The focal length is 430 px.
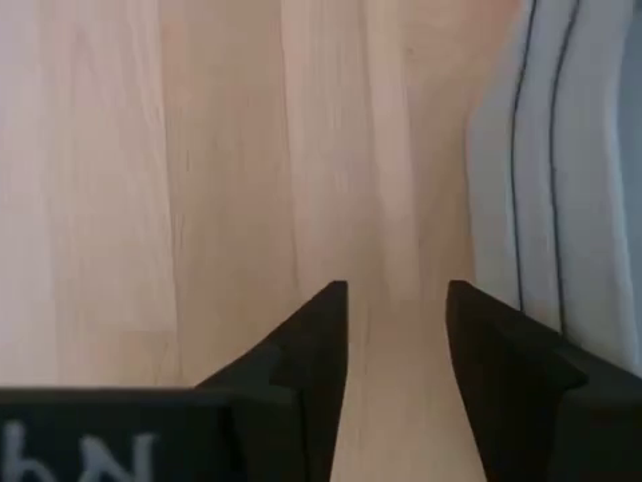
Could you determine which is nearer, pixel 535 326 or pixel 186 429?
pixel 186 429

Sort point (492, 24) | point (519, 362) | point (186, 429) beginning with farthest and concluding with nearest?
point (492, 24), point (519, 362), point (186, 429)

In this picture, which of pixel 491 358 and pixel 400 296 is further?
pixel 400 296

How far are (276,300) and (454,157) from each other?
0.10m

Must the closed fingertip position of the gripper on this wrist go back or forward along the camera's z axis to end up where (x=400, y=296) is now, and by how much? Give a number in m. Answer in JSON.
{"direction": "forward", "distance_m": 0.075}

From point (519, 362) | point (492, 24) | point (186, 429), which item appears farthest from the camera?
point (492, 24)

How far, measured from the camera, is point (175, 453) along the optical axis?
1.39 inches

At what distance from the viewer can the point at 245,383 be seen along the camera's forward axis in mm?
62

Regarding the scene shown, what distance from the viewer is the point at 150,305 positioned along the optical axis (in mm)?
191

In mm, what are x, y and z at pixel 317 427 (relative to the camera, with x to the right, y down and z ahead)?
(0, 34, 80)

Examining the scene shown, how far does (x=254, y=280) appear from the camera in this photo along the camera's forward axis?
0.615ft

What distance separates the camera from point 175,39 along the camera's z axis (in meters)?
0.19

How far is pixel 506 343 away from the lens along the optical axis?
0.07 meters

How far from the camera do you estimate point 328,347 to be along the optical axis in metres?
0.09

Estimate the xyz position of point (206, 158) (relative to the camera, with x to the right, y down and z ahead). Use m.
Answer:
(-0.048, -0.035, 0.188)

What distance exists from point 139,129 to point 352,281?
0.11 meters

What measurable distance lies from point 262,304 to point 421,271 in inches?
2.74

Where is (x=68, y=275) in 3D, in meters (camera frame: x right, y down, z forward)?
(-0.109, 0.015, 0.194)

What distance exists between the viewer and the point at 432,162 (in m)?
0.18

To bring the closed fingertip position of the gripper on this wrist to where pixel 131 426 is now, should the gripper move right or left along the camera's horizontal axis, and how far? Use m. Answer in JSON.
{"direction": "left", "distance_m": 0.033}

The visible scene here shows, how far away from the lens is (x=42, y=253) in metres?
0.19

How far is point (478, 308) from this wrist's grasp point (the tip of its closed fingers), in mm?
24

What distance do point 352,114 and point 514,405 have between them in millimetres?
142

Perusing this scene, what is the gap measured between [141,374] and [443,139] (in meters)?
0.17

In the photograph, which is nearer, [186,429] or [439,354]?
[186,429]

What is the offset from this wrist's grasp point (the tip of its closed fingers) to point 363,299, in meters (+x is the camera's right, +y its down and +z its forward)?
(0.000, 0.006, 0.076)

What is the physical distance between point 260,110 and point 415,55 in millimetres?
70
